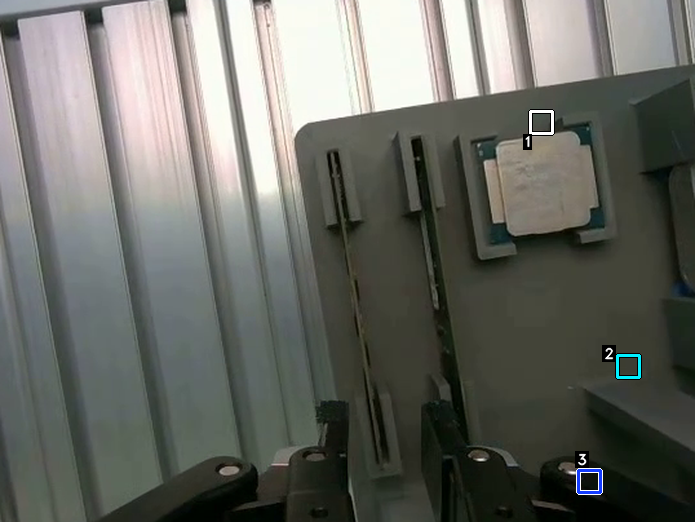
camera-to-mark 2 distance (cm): 23.8
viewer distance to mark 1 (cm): 23.5
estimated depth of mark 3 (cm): 9.5
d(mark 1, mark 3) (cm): 18.2
